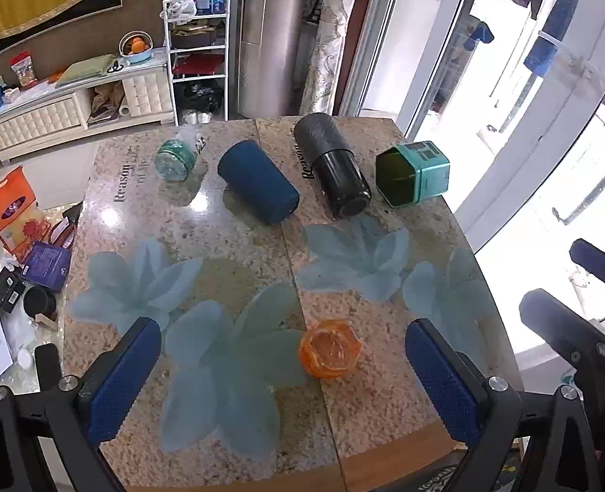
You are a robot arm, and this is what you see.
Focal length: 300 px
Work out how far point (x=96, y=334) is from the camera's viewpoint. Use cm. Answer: 28.8 centimeters
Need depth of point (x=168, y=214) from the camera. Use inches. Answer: 15.6 inches
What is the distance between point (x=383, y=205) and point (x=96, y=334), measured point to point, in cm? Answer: 46.5 centimeters
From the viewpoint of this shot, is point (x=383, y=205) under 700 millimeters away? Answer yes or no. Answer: Yes
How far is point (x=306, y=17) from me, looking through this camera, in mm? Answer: 1313 millimeters
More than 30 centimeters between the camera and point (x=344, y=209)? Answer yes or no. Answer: Yes
